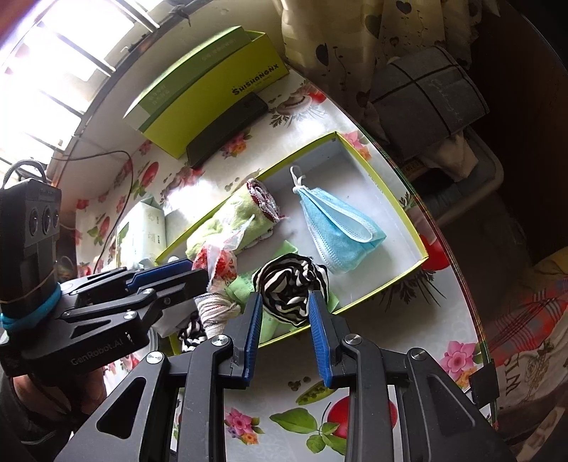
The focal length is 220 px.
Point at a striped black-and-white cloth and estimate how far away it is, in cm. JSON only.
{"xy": [284, 281], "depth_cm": 17.9}
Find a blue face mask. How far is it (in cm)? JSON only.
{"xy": [344, 235], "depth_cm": 17.8}
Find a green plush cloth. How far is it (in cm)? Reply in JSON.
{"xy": [239, 207], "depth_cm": 20.7}
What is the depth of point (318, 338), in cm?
8.7
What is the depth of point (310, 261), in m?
0.18
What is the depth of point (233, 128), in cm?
30.7
